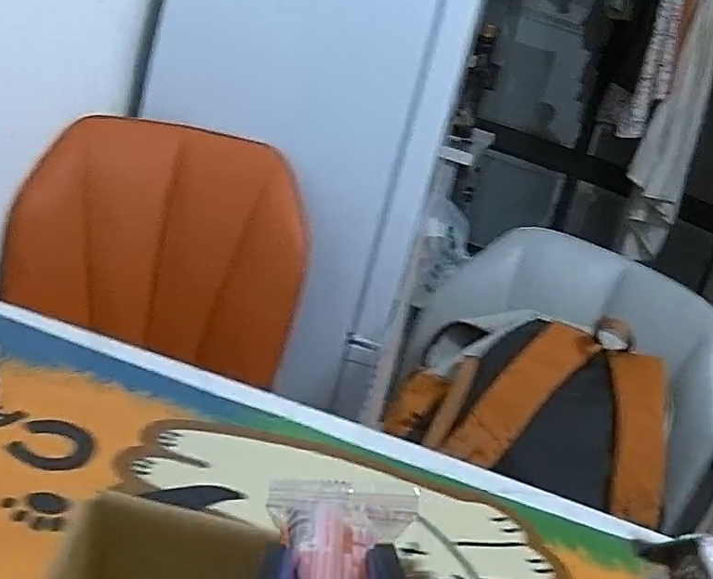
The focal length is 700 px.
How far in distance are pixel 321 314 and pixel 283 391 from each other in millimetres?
166

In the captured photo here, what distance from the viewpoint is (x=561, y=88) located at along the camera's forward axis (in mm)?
3188

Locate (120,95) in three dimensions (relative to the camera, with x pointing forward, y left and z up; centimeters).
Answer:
(116.5, 41.5, 35.9)

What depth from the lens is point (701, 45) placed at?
226.8 cm

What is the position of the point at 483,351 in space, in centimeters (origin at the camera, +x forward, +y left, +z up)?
(92.8, -17.2, -8.2)

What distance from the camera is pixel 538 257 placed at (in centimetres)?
103.5

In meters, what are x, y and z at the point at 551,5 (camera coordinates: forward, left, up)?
(3.202, -0.973, 1.456)

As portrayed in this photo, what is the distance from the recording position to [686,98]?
7.609 feet

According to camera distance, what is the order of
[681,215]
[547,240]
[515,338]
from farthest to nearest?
[681,215] → [547,240] → [515,338]

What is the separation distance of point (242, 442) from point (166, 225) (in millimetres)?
639

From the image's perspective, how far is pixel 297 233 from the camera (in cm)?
108.4

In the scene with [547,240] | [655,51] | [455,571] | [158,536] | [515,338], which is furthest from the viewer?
[655,51]

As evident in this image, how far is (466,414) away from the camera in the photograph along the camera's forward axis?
849 millimetres

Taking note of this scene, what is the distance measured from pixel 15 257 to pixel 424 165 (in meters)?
0.665

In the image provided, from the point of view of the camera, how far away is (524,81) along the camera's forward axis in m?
3.201

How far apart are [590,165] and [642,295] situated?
2373 mm

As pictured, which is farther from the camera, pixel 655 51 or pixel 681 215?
pixel 681 215

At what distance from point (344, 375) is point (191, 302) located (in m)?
0.316

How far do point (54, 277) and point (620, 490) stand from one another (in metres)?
0.863

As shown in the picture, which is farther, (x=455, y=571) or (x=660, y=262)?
(x=660, y=262)

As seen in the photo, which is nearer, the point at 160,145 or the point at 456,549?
the point at 456,549

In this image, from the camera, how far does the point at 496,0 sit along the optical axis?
3.187 metres

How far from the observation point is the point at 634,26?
2.356 meters
